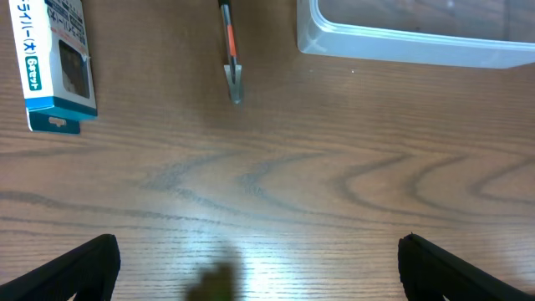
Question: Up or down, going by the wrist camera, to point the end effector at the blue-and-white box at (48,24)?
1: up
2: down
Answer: 1

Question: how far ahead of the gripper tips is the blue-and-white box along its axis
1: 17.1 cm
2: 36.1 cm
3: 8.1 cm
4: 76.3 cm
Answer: 1

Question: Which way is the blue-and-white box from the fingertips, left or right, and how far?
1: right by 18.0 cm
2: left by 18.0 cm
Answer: 2

